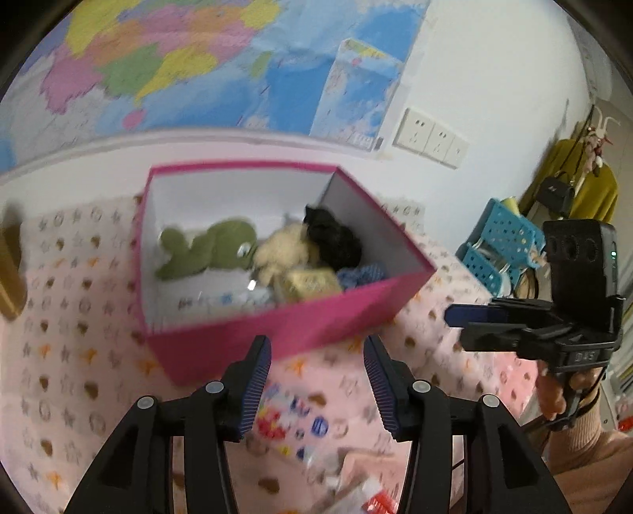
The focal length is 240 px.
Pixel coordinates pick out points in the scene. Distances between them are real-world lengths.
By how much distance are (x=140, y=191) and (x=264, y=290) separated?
0.826 feet

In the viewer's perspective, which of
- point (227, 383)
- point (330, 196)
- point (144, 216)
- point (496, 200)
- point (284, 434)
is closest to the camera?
point (227, 383)

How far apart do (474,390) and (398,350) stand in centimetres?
14.0

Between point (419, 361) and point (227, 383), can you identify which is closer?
point (227, 383)

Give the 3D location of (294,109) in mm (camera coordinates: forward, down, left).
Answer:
(298, -249, 35)

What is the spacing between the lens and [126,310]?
213 millimetres

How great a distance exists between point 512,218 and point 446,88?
552 mm

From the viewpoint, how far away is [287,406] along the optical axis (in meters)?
0.18

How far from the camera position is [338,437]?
0.20m

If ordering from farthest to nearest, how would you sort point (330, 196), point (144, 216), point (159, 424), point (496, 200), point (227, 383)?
point (496, 200), point (330, 196), point (144, 216), point (227, 383), point (159, 424)

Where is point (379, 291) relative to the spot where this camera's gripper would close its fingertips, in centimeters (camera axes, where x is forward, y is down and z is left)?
(8.4, -2.2, -5.6)

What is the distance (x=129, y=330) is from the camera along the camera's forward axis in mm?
201

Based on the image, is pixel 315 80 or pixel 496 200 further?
pixel 496 200

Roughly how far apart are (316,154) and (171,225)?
0.26m

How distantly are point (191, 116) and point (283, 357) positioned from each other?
1.079 ft

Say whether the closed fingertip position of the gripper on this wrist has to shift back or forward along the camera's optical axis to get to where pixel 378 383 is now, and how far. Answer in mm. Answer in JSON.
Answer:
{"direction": "back", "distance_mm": 46}

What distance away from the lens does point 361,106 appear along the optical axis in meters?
0.33

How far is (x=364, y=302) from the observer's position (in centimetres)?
21.7

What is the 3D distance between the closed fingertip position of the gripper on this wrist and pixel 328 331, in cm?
10.8

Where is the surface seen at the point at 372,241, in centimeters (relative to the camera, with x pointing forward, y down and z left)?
(34.0, -5.2, -7.7)

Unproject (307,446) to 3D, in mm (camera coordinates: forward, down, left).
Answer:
(162, 137, 9)

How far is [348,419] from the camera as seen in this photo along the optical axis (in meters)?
0.21

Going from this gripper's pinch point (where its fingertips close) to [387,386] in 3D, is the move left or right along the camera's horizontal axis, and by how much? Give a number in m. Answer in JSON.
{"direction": "right", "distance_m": 0.024}

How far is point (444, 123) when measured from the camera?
1.305 feet

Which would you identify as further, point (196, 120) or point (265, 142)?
point (265, 142)

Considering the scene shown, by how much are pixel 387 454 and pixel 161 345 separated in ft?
0.74

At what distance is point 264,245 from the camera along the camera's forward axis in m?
0.28
